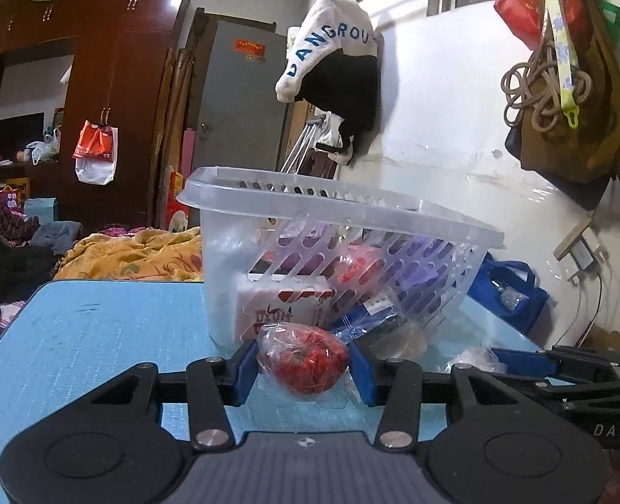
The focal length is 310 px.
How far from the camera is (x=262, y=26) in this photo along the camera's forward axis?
2.236m

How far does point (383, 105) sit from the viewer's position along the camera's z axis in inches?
49.48

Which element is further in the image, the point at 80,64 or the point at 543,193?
the point at 80,64

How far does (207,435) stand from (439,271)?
0.767ft

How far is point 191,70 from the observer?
2170 mm

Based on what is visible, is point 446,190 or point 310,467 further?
point 446,190

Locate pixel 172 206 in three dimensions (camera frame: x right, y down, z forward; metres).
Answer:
(-1.083, -0.378, 2.284)

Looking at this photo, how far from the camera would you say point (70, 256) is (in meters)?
0.867

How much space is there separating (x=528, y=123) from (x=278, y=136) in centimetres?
236.5

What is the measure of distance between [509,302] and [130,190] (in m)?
2.301

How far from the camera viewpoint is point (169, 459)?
4.7cm

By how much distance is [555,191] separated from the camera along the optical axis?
1.875 feet

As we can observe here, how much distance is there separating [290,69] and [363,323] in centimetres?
117.7

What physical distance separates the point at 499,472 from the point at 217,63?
109.14 inches

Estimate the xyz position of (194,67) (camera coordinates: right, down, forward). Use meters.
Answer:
(-0.965, -1.599, 2.190)

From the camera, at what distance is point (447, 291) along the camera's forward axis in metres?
0.262

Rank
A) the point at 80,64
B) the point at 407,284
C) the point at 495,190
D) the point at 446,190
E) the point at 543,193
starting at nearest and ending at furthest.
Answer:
the point at 407,284, the point at 543,193, the point at 495,190, the point at 446,190, the point at 80,64

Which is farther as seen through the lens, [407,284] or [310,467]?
[407,284]

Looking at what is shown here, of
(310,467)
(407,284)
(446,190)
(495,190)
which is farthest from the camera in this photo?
(446,190)

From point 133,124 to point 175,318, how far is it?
2.175 metres

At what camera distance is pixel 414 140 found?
1.086 m

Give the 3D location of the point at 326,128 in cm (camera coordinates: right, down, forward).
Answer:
(8.0, -61.0, 145.2)

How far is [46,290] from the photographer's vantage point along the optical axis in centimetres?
24.3
